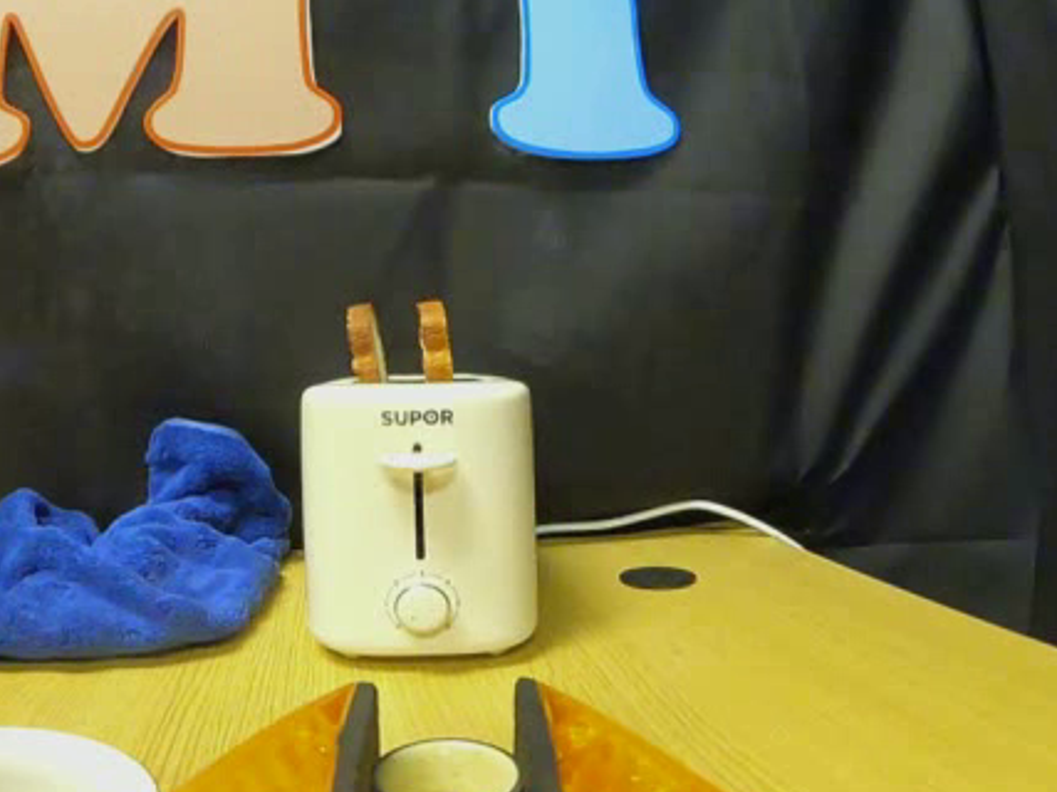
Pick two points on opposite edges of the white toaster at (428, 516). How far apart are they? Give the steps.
Physical span ~ 12.7 cm
Edge pixels: (303, 521), (533, 512)
Apparent span = sqrt((533 - 303)**2 + (521 - 512)**2) = 230 px
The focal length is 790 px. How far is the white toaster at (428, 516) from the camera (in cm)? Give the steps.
Depth = focal length * physical span / apparent span = 790 * 12.7 / 230 = 43.6 cm
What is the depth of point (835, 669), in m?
0.357
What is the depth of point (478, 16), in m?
0.640
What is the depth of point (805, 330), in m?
0.684
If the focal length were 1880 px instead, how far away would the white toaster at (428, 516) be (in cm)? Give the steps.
Depth = focal length * physical span / apparent span = 1880 * 12.7 / 230 = 103.8 cm
